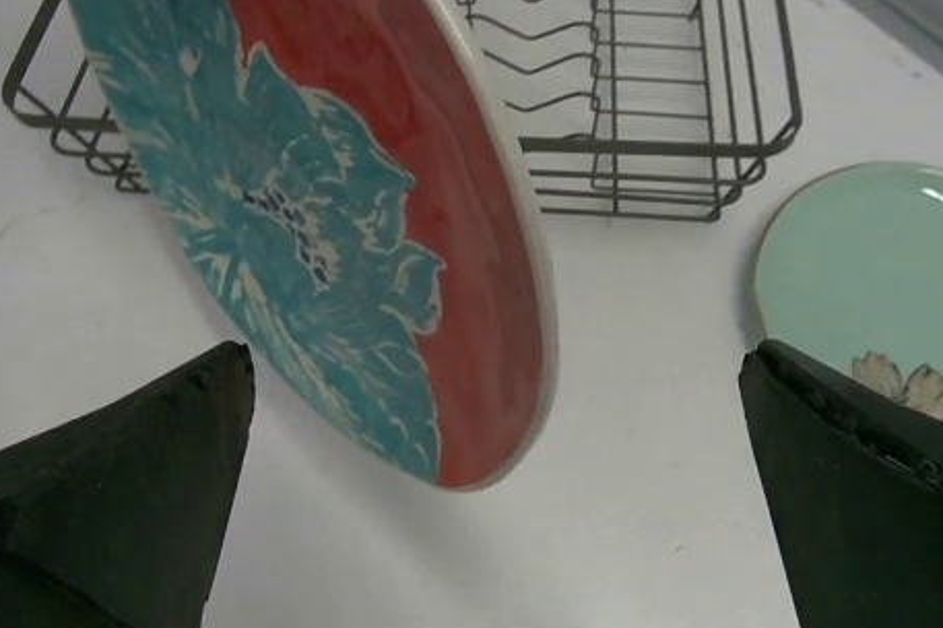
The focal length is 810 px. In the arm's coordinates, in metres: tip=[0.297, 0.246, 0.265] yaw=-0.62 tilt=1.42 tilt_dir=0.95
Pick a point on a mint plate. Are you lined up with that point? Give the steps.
Mint plate: at (941, 288)
Going straight down, the gripper lands at: (498, 461)
Error right in the image ≈ 0.255 m
Error up in the image ≈ 0.163 m
Image right, in the arm's axes = (cos(yaw), sin(yaw)) = (cos(-0.62), sin(-0.62)) = (0.814, -0.581)
Image up, in the arm's axes = (-sin(yaw), cos(yaw)) = (0.581, 0.814)
Move = error right * image right + error up * image up = 0.255 * (0.814, -0.581) + 0.163 * (0.581, 0.814) = (0.302, -0.015) m
Target = tip + move = (0.297, 0.246) + (0.302, -0.015) = (0.599, 0.231) m
Length of the move = sqrt(0.302^2 + (-0.015)^2) = 0.302 m
Lined up (within 0.02 m)? 0.302 >= 0.02, so no
